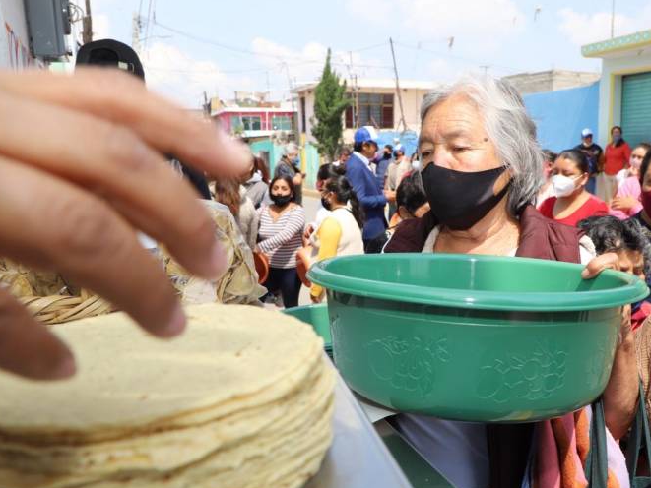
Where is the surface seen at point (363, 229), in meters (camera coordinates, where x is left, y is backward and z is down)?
(-0.47, -6.64, -0.17)

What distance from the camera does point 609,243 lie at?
9.01ft

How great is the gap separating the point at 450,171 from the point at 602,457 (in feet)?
3.06

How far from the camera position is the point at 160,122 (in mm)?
422

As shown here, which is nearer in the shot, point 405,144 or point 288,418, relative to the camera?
point 288,418

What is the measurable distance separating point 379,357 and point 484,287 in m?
0.59

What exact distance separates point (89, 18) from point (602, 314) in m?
13.4

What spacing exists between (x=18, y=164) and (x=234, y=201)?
459cm

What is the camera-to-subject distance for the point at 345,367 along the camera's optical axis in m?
1.15

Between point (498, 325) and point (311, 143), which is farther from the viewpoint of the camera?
point (311, 143)

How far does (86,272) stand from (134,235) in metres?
0.04

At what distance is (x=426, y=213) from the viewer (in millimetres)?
2129

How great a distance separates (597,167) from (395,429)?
1160 cm

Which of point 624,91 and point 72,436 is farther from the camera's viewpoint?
point 624,91

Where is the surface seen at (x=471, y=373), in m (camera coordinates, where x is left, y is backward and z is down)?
(-0.26, -0.96, 0.23)

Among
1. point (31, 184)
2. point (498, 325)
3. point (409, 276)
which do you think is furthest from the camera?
point (409, 276)

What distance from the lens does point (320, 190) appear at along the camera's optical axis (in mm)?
5874

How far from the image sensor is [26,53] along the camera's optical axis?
458cm

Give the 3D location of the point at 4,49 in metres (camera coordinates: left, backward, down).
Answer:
(1.51, -2.77, -0.92)

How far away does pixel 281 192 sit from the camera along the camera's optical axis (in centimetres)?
576

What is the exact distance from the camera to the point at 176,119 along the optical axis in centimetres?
42

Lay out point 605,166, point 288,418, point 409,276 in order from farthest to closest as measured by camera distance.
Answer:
point 605,166, point 409,276, point 288,418

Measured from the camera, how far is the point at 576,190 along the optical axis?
435 cm
